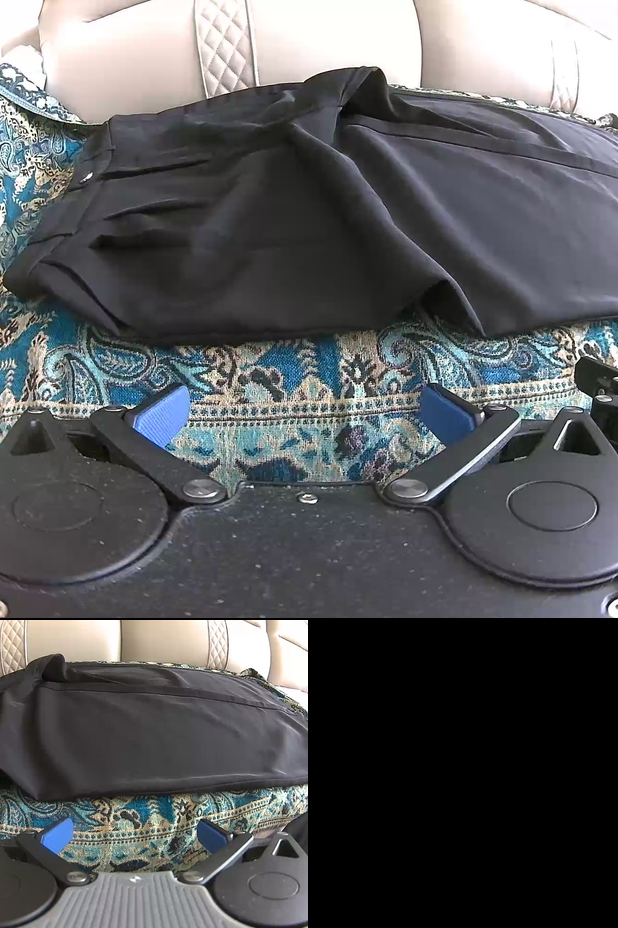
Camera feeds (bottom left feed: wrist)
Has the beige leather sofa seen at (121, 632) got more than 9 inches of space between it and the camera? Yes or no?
Yes.
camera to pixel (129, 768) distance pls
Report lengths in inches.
Roughly 8.7 inches.
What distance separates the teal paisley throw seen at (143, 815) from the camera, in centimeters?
Roughly 20.0 centimeters.
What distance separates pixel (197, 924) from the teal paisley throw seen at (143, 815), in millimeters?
Roughly 163 millimeters.
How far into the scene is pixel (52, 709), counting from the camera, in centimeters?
Roughly 26.5 centimeters.
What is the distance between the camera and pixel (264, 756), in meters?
Roughly 0.267 meters.
